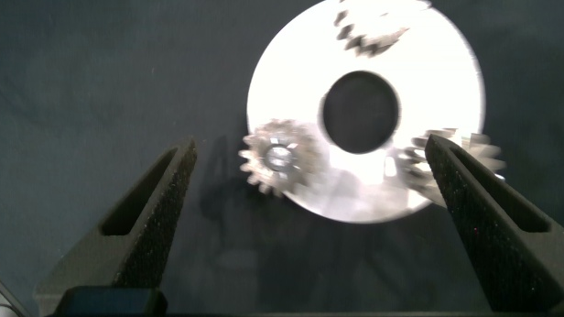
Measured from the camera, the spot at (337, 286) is 202 mm away.
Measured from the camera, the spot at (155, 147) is 197 mm away.
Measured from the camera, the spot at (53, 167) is 204 mm away.
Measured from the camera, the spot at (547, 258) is 68 mm away.
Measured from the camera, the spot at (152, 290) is 61 mm away.
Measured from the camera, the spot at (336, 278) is 202 mm away.
